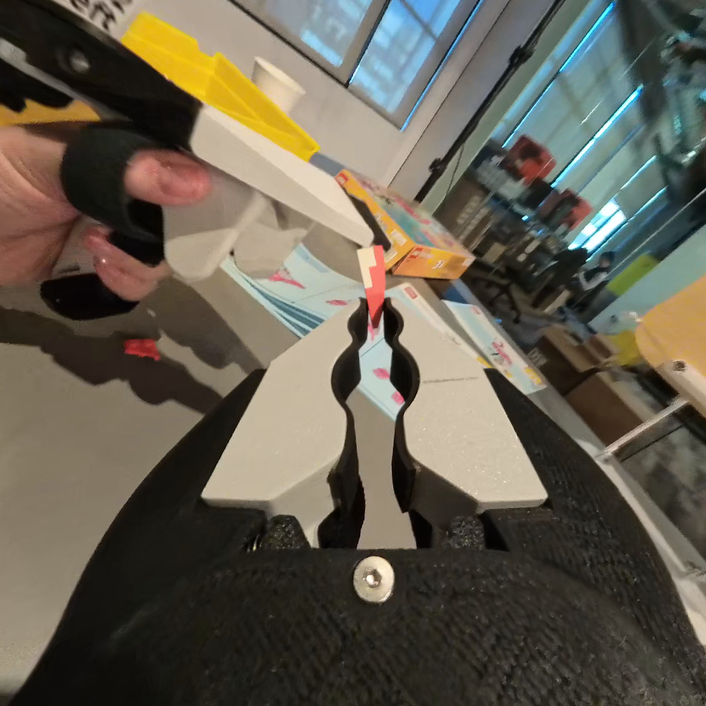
Query: Measure the spot at pixel (226,40) to the spot at pixel (89,394), straight line. [m] Tell me briefly.
Result: approx 3.01 m
Query: Which is closer to where the photo was taken from, the spot at pixel (506,97) or the spot at pixel (192,167)? Answer in a sentence.
Result: That would be the spot at pixel (192,167).
Query: Find the depth of the spot at pixel (89,394). [m] Tell me briefly.
Result: Around 0.19 m.
Query: The spot at pixel (599,408) — depth, in m? Tell me briefly.
Result: Estimated at 2.45 m.
Query: Tell me how much more distant the spot at pixel (226,40) is than the spot at pixel (72,66). [m] Answer in a sentence.
Result: Depth difference is 2.16 m.
Query: Tell me the distance from the viewpoint to the spot at pixel (477,69). [m] Answer in a sentence.
Result: It's roughly 2.91 m from the lens.
